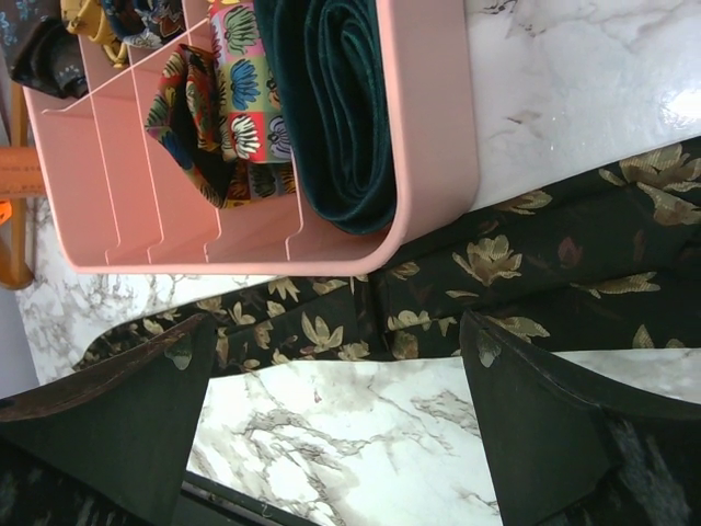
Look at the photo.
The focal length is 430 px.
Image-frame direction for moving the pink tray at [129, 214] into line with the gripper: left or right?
right
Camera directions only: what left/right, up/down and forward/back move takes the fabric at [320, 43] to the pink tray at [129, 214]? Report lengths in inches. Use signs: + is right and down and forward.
(-6.0, 1.9, 5.9)
